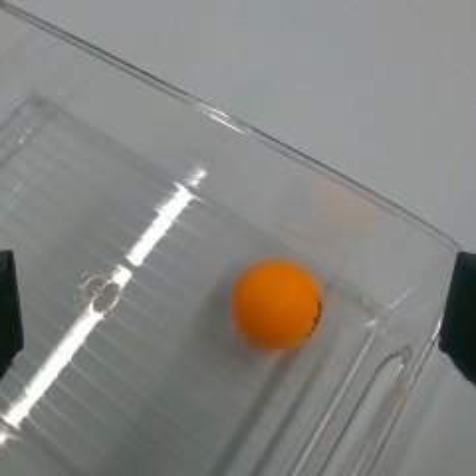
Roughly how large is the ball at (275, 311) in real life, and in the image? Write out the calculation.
Real size ≈ 4.0 cm
Edges: (275, 258), (275, 350)
Size in the image = 350 - 258 = 92 px
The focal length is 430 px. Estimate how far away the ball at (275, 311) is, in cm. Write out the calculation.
Distance = focal length * real size / size in the image = 430 * 4.0 / 92 = 18.7 cm
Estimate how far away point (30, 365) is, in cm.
22.0
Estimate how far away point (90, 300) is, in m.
0.230
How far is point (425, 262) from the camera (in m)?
0.228
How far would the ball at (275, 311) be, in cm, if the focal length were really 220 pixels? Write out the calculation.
Distance = focal length * real size / size in the image = 220 * 4.0 / 92 = 9.6 cm
